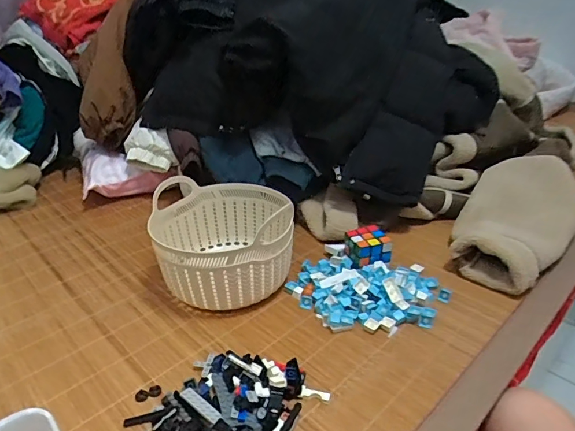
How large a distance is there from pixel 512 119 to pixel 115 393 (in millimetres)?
1053

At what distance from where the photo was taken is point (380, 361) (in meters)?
0.568

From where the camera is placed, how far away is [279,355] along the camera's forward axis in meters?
0.585

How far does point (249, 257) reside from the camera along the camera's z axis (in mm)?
605

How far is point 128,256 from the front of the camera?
2.630 ft

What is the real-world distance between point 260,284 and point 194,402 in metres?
0.198

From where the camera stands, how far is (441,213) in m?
0.906

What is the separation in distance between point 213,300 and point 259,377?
0.145m

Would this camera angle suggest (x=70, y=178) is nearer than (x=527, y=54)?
Yes

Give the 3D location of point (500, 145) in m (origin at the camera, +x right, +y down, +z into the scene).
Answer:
(0.502, -0.164, 1.014)

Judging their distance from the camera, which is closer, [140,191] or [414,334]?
[414,334]

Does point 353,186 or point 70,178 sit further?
point 70,178

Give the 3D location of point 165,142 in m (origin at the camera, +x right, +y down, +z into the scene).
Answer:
(-0.266, -0.159, 0.943)

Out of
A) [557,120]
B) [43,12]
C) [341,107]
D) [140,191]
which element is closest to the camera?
[341,107]

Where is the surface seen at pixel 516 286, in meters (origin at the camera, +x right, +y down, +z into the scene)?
(0.362, 0.112, 0.680)

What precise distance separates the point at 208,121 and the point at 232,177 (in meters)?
0.151

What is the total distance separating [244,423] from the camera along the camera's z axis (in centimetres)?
47.9

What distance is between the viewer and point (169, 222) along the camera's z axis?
742 millimetres

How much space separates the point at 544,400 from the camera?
528 millimetres

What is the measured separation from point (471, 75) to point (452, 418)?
82.5 centimetres

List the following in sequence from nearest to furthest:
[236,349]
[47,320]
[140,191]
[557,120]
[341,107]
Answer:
[236,349], [47,320], [341,107], [140,191], [557,120]

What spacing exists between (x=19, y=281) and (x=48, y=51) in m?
0.656

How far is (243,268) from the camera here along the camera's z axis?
609mm
